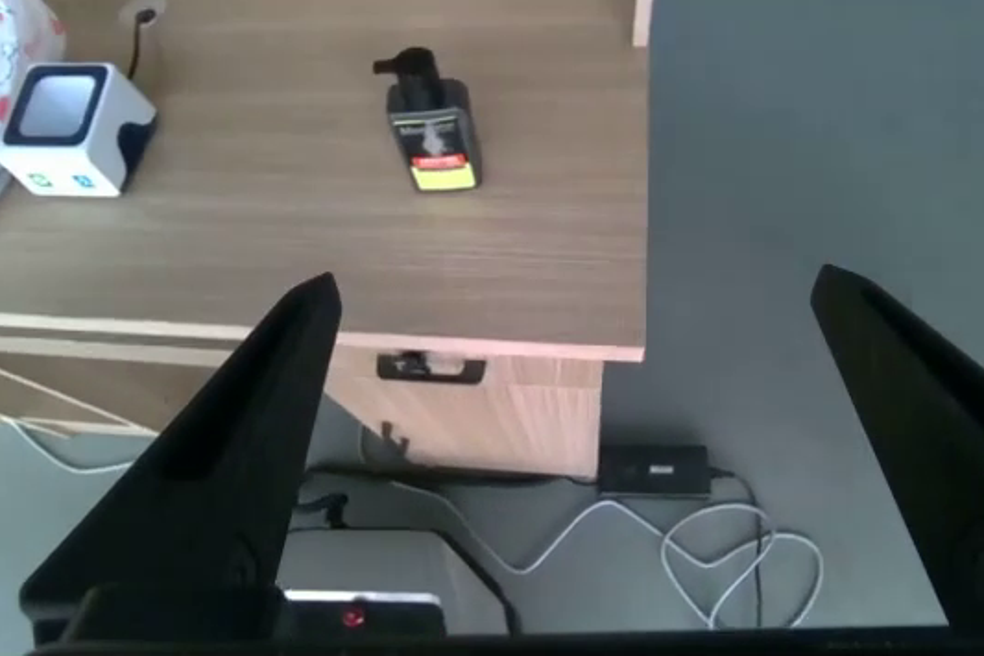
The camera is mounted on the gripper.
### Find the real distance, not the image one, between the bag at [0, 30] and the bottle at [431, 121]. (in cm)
44.9 centimeters.

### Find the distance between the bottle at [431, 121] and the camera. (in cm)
47.0 centimeters.

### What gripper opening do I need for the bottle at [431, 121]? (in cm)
6.3 centimeters.

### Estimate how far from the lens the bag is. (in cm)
56.7 centimeters.

